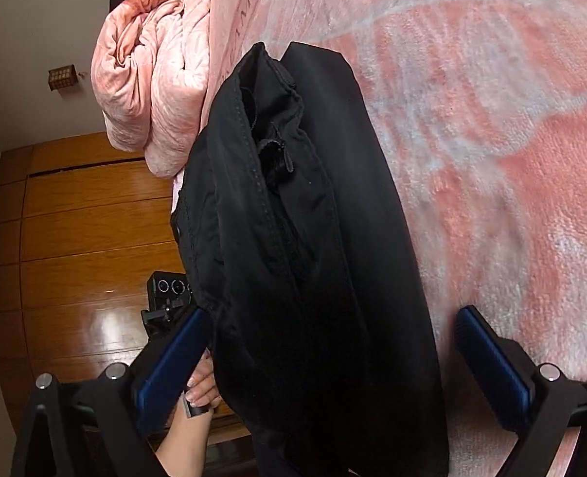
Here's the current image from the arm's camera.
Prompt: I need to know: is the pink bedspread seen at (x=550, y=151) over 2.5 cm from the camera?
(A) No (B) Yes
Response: (B) Yes

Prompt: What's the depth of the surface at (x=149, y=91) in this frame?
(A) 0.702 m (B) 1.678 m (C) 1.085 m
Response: (A) 0.702 m

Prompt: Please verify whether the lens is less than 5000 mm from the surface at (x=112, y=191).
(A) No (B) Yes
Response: (B) Yes

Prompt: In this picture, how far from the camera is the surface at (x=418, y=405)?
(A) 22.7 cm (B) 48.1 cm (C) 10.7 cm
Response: (C) 10.7 cm

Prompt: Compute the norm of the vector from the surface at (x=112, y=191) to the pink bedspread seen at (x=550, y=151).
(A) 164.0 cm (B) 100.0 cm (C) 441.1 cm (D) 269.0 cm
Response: (D) 269.0 cm

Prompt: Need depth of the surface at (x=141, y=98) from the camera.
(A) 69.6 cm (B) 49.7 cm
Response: (A) 69.6 cm

